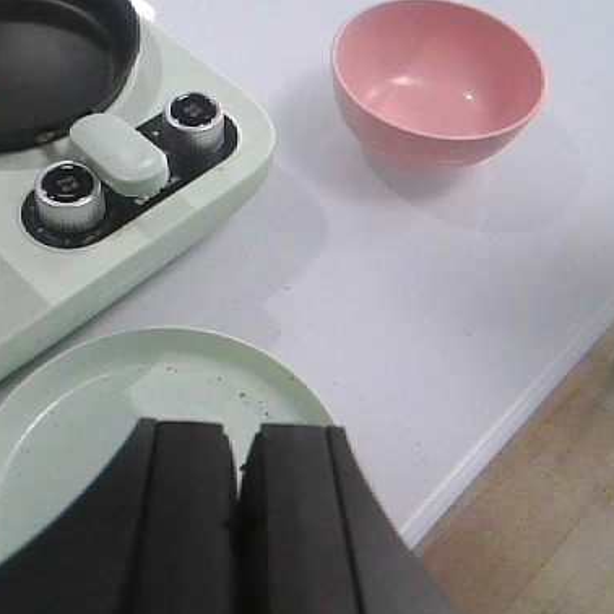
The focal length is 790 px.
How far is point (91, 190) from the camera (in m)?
0.399
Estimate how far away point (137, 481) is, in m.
0.096
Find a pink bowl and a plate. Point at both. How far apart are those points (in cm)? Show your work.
Pink bowl: pixel (439, 83), depth ≈ 55.2 cm
Plate: pixel (64, 424), depth ≈ 40.5 cm
Difference across the image ≈ 31.0 cm
Depth difference = 55.2 - 40.5 = 14.7 cm
Total distance = √(difference across the image² + depth difference²) = √(31.0² + 14.7²) = 34.3 cm
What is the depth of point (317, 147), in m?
0.540
